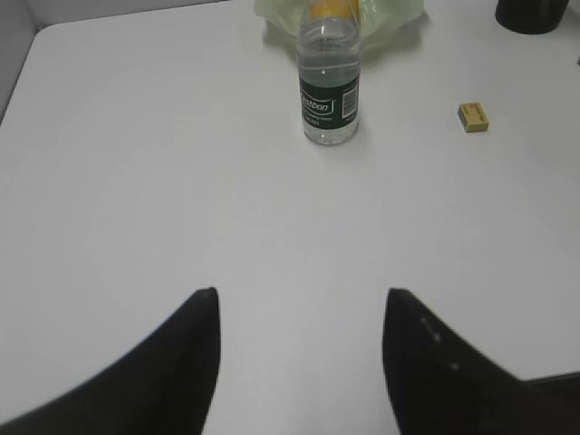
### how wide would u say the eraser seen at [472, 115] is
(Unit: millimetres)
25 millimetres

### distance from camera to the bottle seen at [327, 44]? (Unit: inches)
14.9 inches

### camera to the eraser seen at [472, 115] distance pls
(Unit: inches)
18.1 inches

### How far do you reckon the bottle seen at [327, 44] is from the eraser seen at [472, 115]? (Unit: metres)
0.181 metres

